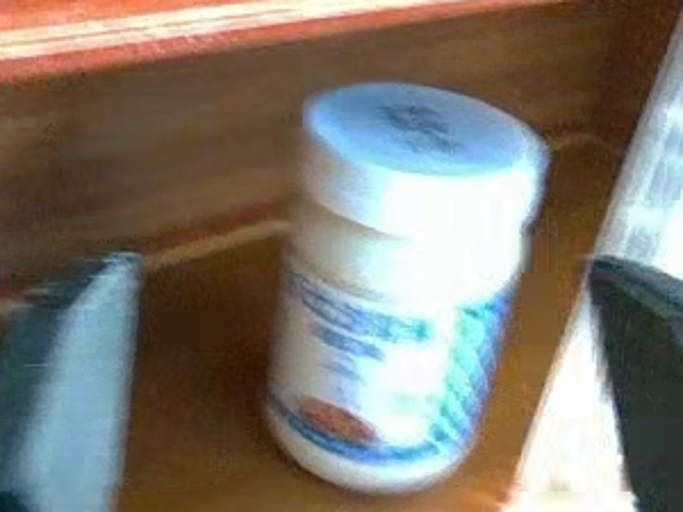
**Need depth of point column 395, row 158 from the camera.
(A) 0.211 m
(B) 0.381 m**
A

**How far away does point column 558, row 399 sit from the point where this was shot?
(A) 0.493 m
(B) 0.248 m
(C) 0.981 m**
B

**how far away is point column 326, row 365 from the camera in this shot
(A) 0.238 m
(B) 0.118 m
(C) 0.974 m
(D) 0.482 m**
A

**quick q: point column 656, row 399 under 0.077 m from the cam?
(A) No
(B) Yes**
A

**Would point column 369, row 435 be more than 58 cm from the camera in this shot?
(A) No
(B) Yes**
A

